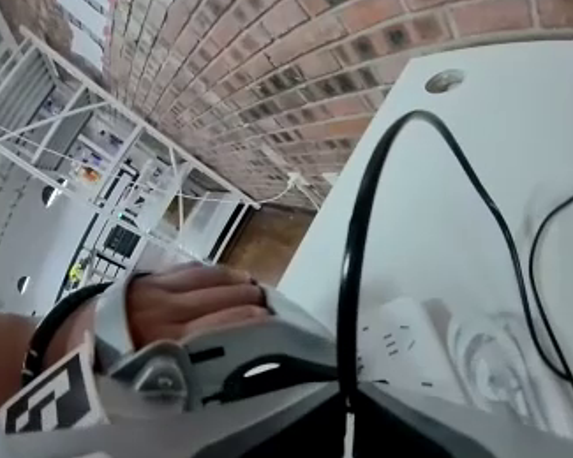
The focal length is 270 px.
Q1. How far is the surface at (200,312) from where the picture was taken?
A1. 142 millimeters

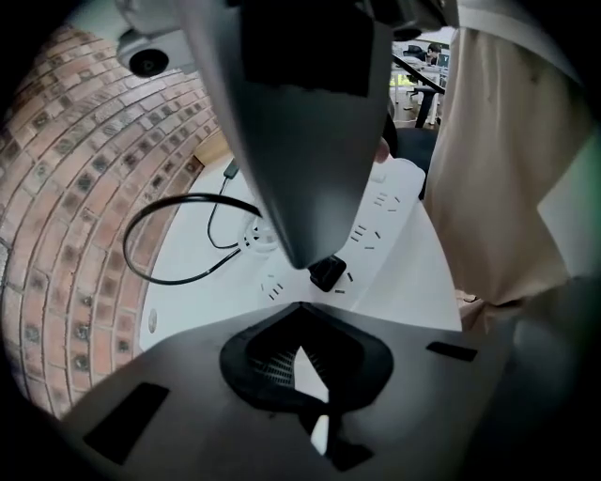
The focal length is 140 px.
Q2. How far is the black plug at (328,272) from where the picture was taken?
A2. 101 millimeters

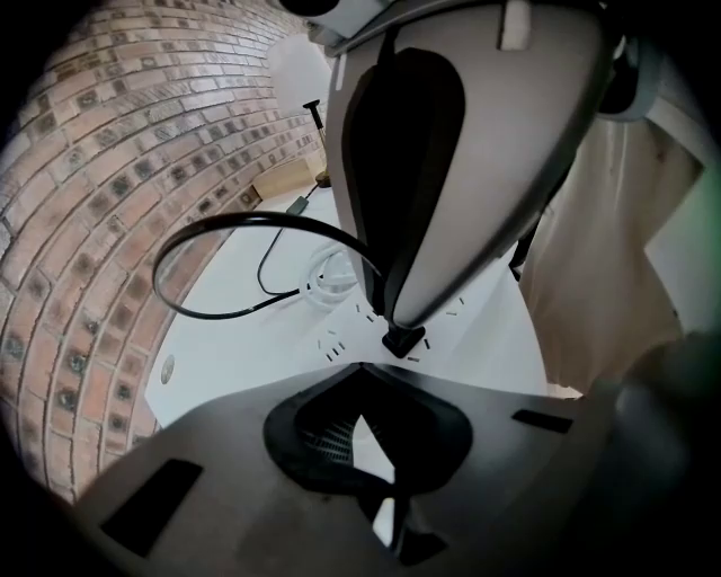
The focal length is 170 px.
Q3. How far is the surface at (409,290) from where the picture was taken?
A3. 63 millimeters

